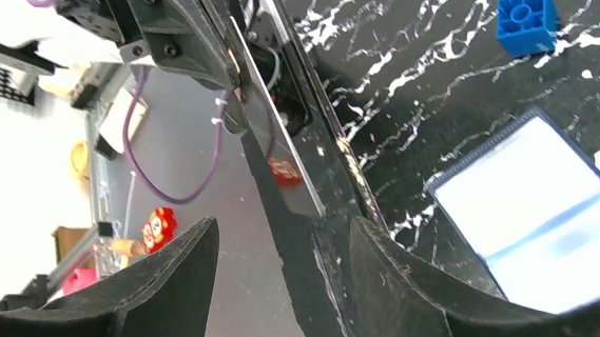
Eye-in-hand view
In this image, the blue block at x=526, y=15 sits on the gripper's right.
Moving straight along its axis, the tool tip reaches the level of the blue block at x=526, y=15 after 0.20 metres.
